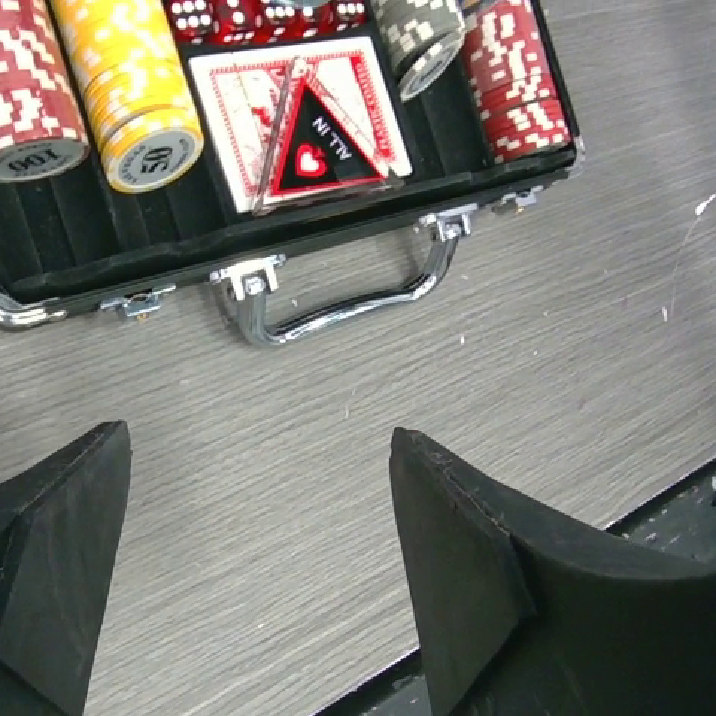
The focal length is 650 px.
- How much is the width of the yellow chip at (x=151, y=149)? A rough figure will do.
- 0.04m
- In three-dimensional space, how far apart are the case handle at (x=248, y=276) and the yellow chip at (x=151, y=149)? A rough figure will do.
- 0.06m
